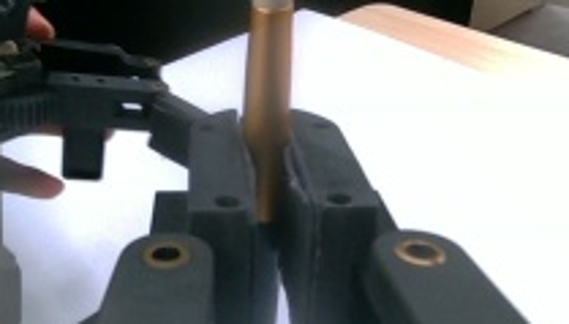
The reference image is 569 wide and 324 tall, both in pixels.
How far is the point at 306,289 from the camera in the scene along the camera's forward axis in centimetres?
8.0

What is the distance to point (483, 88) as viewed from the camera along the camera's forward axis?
468 mm

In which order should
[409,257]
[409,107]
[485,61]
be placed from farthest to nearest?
[485,61] → [409,107] → [409,257]

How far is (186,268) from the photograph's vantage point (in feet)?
0.220

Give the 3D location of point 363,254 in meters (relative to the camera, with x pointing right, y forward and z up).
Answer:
(0.010, 0.078, -0.012)

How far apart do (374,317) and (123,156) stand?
39.0cm

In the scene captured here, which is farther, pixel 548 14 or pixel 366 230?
pixel 548 14

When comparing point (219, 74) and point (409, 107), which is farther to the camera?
point (219, 74)

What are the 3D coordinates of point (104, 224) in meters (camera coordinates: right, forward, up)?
(-0.117, 0.378, -0.041)

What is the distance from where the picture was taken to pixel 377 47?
548mm

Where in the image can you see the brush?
[265,58]

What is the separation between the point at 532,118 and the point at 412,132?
0.265ft

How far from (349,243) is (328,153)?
0.69 inches

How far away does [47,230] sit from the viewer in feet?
1.240

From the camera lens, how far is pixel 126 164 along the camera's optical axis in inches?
17.01

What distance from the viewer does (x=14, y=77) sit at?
0.216m

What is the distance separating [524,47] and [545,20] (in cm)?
172.6

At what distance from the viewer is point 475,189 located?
0.375 metres
